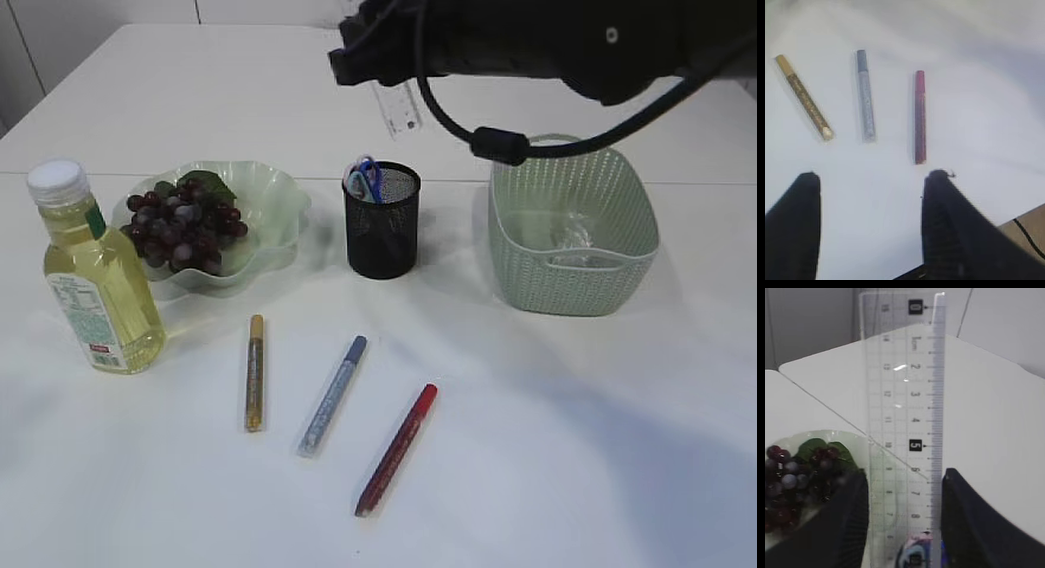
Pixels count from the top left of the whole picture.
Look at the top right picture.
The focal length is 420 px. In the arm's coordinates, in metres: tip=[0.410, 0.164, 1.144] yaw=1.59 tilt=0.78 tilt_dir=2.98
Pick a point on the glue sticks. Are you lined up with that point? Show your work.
Glue sticks: at (864, 105)
Going straight down, the gripper lands at: (803, 250)
Offset right in the image ≈ 0.065 m
Offset up in the image ≈ 0.176 m
Image right, in the arm's axes = (cos(yaw), sin(yaw)) = (cos(1.59), sin(1.59)) = (-0.019, 1.000)
Image up, in the arm's axes = (-sin(yaw), cos(yaw)) = (-1.000, -0.019)
Move = offset right × image right + offset up × image up = 0.065 × (-0.019, 1.000) + 0.176 × (-1.000, -0.019) = (-0.177, 0.062) m
New position = tip + move = (0.410, 0.164) + (-0.177, 0.062) = (0.233, 0.226) m
Length of the move = √((-0.177)² + 0.062²) = 0.188 m
Lined up (within 0.02 m)? 0.188 ≥ 0.02, so no
